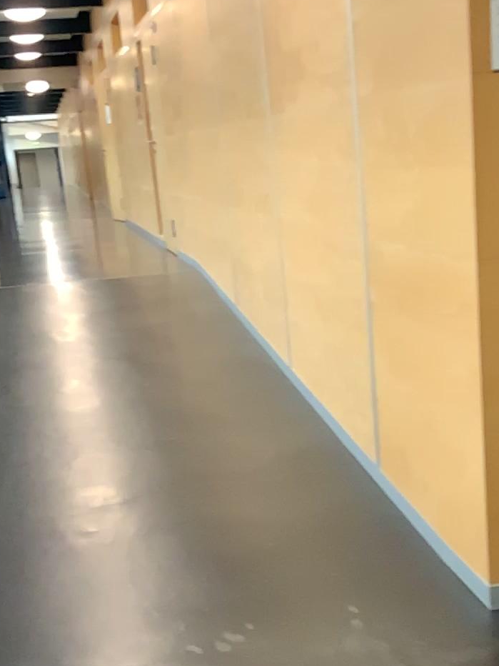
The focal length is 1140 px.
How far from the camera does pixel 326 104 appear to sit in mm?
4662

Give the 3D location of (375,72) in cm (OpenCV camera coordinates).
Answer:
(44, -90, 402)

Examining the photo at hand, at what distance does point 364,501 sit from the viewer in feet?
14.2

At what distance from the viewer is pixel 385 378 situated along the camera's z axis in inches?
165

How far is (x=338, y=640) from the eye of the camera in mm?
3226

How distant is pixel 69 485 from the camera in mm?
4670

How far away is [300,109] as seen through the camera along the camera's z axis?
201 inches

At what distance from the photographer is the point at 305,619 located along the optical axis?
3388mm

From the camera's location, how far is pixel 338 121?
4.53 meters

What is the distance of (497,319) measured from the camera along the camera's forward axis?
3172mm

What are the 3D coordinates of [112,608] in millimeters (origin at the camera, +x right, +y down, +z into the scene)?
(-434, 870, 3566)
